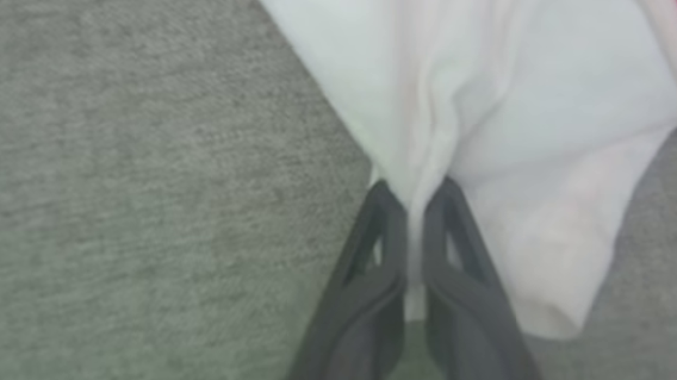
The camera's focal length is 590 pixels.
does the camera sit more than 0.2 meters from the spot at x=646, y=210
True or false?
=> False.
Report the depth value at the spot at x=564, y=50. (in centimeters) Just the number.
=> 8.7
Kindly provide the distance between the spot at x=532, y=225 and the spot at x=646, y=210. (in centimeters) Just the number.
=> 2.3
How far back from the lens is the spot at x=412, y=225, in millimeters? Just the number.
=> 90
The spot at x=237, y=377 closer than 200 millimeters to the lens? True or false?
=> True.
